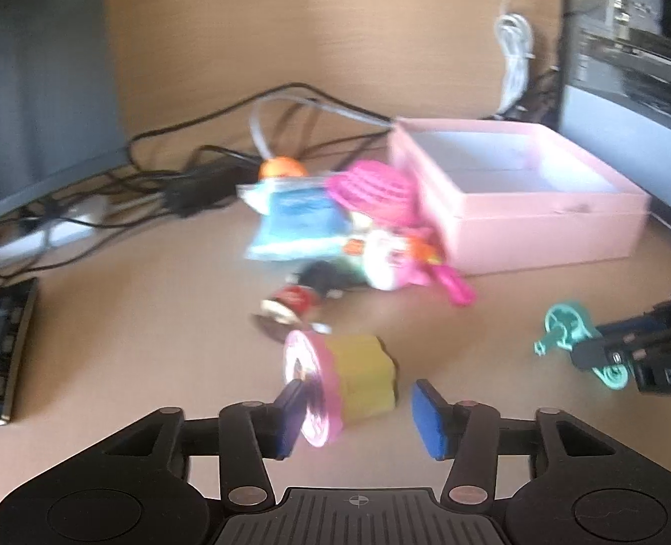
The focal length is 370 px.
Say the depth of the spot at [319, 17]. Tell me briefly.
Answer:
From the lens, the spot at [319, 17] is about 14.6 inches away.
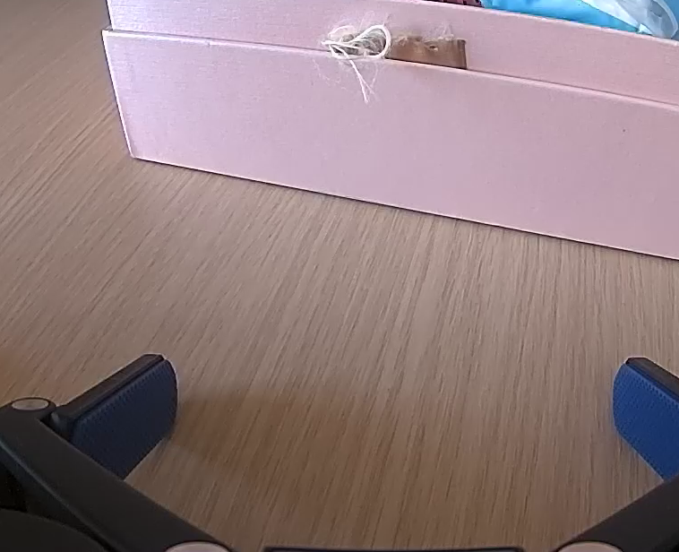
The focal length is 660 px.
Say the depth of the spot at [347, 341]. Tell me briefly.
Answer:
From the lens, the spot at [347, 341] is about 6.7 inches away.
